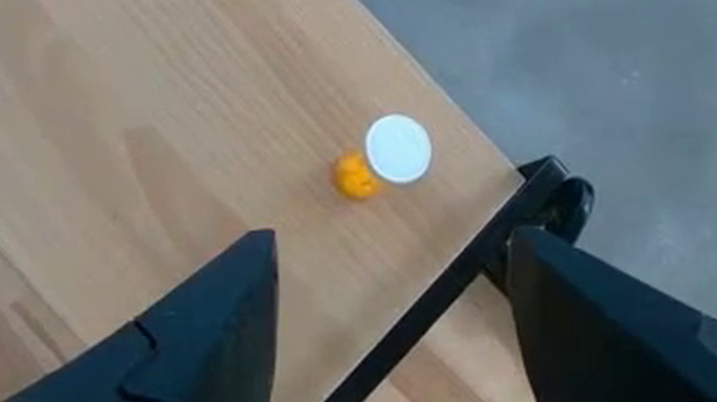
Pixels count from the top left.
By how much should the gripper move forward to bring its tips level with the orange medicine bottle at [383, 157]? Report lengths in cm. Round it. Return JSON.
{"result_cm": 15}
